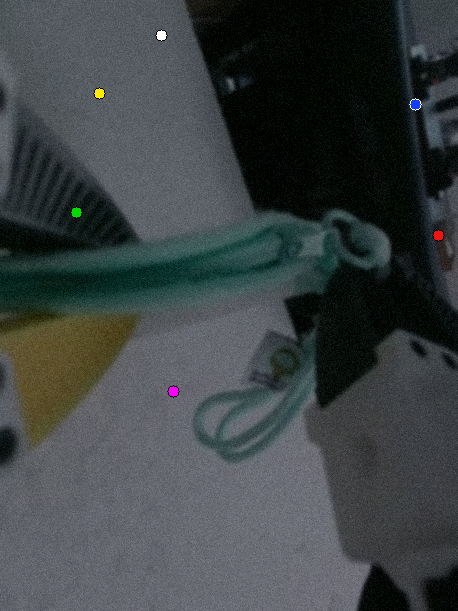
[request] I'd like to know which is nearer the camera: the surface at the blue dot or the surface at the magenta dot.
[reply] Should be the surface at the magenta dot.
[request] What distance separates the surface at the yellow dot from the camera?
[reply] 35.7 cm from the camera.
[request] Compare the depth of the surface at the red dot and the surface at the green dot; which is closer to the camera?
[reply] The surface at the green dot is nearer the lens.
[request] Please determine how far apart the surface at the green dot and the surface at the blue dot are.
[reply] Close to 111.7 cm.
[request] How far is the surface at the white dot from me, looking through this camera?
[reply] That's 43.1 cm.
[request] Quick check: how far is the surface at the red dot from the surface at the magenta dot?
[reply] Approximately 125.4 cm.
